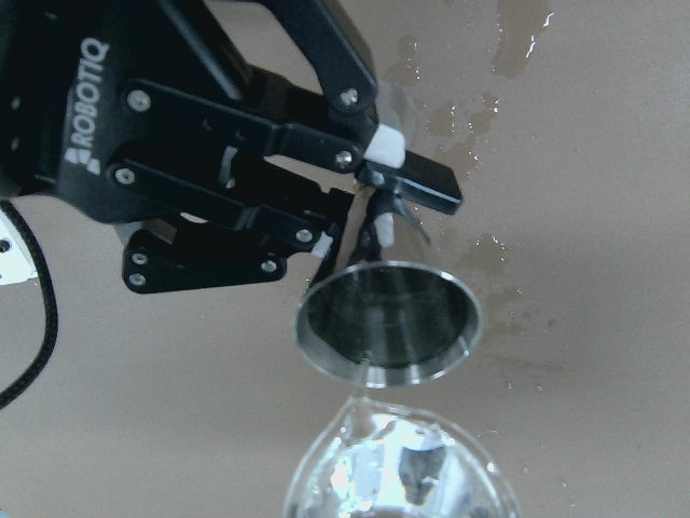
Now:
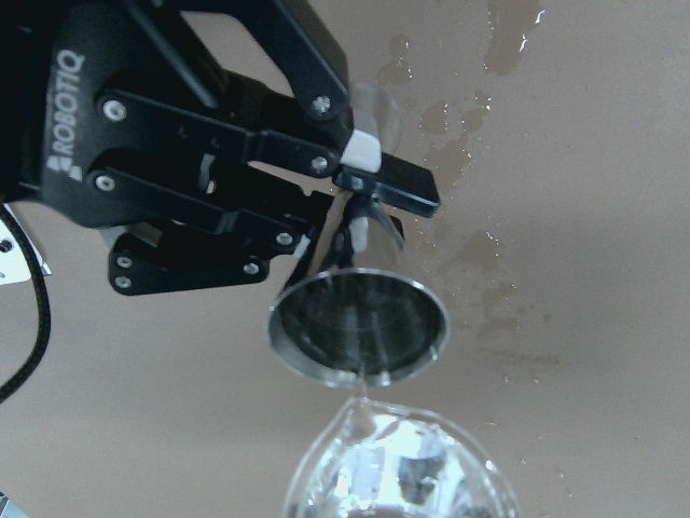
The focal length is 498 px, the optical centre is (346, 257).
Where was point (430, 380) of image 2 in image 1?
[433, 386]
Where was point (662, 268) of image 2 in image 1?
[668, 273]
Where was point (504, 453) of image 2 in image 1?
[506, 462]
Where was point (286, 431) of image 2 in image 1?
[285, 438]
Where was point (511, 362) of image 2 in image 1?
[515, 368]
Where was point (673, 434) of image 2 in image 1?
[677, 443]
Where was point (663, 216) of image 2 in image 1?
[669, 221]
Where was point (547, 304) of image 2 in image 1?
[551, 310]
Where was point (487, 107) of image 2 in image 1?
[495, 109]
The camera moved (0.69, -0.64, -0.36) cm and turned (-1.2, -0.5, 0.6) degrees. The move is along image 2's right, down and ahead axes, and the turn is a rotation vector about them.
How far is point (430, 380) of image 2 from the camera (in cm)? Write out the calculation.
Match in image 1: (433, 386)
Lens distortion: small
With the camera's turn undone = (433, 386) rotated by (1.2, 0.5, -0.6) degrees = (438, 374)
Shift in x = 438 - 430 = 8 px, too small to triangulate
Depth ~ 49.2 cm
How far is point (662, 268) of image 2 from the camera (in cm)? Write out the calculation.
Match in image 1: (668, 273)
Lens distortion: small
With the camera's turn undone = (668, 273) rotated by (1.2, 0.5, -0.6) degrees = (674, 259)
Shift in x = 674 - 662 = 12 px
Pixels from centre = 674 - 346 = 328 px
Depth = (focal length * move right - pixels from centre * move ahead) / shift = (498 * 0.69 - 328 * (-0.36)) / 12 = (343.62 - (-118.08)) / 12 = 461.7 / 12 = 38.5 cm
